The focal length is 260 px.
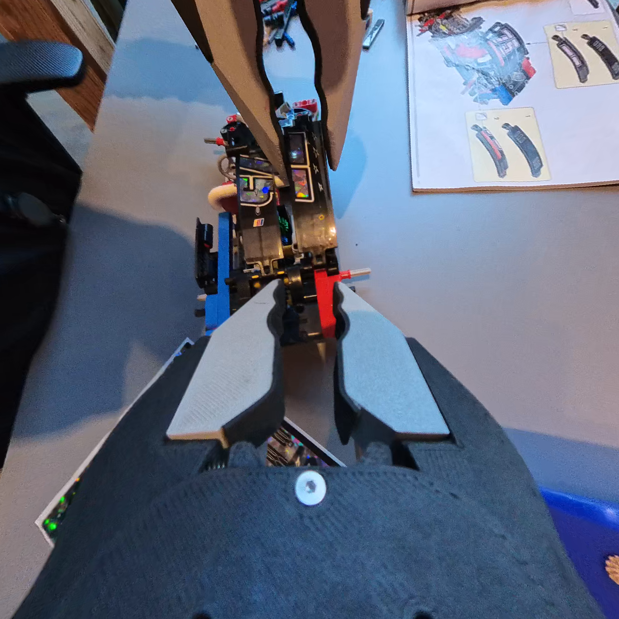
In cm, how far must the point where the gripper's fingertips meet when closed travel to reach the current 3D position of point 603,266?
21.8

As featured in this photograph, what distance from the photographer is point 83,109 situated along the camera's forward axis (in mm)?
861

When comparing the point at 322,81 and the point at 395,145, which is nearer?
the point at 322,81

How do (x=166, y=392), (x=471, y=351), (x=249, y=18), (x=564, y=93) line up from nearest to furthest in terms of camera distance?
(x=166, y=392) → (x=249, y=18) → (x=471, y=351) → (x=564, y=93)

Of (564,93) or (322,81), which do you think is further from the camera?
(564,93)

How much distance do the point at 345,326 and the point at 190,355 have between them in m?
0.056

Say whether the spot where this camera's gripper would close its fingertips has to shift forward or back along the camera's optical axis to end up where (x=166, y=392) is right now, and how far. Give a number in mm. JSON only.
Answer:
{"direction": "back", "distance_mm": 80}

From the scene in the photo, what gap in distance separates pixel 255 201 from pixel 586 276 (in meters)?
0.240

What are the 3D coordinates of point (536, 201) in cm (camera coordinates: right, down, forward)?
(18.5, -8.9, 21.2)

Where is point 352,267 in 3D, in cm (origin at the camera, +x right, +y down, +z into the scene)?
(3.6, -3.5, 21.6)

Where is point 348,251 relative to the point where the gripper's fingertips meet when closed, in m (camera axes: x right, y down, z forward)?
(0.033, -0.036, 0.069)

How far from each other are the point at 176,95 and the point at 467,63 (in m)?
0.328

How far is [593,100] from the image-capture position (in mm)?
232

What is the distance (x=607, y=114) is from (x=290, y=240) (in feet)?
0.995

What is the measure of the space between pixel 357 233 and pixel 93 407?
258mm

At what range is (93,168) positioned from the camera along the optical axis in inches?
11.63

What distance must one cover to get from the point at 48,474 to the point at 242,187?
25.4 cm

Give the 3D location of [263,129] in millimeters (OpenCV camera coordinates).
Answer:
(-25, -97, 140)

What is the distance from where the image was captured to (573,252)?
195mm

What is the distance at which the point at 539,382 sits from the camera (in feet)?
0.563

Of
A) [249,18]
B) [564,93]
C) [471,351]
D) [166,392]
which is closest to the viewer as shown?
[166,392]

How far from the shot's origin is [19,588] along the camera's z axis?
17.3 centimetres

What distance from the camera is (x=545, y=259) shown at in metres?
0.196

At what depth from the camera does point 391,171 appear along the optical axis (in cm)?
24.1

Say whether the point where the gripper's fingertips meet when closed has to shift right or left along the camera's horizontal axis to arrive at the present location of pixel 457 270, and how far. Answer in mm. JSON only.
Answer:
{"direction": "right", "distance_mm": 116}

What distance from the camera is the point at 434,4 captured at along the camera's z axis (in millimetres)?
287
